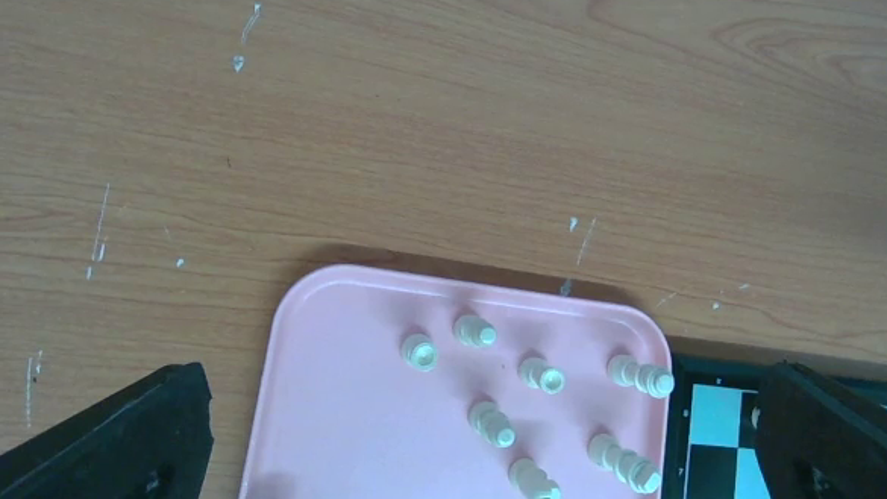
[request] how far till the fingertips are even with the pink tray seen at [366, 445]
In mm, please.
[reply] about 147 millimetres
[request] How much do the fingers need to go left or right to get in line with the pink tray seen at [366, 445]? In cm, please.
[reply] 6 centimetres left
